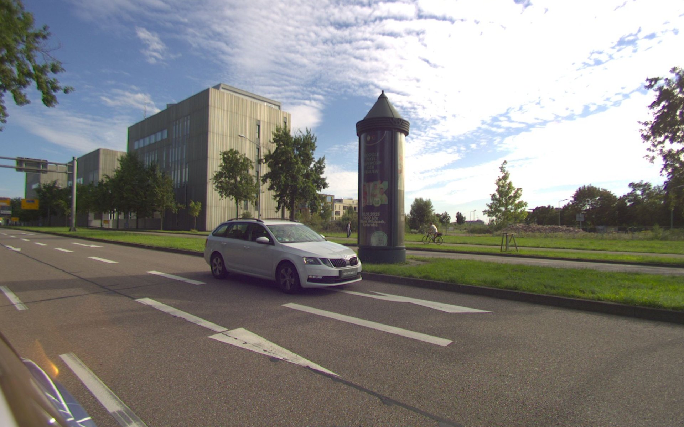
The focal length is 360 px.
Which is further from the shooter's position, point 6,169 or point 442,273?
point 6,169

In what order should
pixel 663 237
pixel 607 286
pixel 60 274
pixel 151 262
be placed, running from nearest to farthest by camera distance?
pixel 607 286
pixel 60 274
pixel 151 262
pixel 663 237

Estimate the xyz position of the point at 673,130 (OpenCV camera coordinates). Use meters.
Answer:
(15.73, -3.72, 16.62)

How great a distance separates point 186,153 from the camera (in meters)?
64.0

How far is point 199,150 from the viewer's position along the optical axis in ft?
200

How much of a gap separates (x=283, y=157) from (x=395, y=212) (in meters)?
22.6

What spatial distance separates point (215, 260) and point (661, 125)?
21060 mm

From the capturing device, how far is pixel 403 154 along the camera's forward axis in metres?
11.1

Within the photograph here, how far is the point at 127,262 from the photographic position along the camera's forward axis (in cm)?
1255

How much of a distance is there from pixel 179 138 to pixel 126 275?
63.6 meters

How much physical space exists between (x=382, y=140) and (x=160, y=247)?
12424 millimetres

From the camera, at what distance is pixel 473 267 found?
932cm

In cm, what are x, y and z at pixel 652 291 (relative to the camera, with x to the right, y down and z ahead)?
(532, 130, 597)

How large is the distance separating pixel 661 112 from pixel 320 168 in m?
25.0

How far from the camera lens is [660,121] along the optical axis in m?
16.6

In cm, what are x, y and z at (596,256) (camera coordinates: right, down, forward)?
(1459, 238, 1993)

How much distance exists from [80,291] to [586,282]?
1024 centimetres

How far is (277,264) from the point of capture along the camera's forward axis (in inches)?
283

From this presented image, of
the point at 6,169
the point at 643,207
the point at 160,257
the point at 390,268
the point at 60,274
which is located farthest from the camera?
the point at 643,207

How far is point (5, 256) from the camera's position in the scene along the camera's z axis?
14706 mm

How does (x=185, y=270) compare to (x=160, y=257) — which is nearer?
(x=185, y=270)

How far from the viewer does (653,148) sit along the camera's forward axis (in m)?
17.8

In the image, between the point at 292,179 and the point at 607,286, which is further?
the point at 292,179
